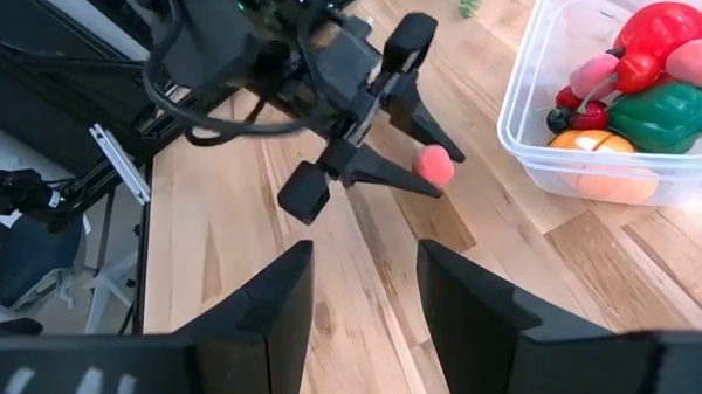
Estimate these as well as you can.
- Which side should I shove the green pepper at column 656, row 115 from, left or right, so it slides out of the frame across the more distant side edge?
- Right
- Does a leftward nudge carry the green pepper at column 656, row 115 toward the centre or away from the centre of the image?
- Toward the centre
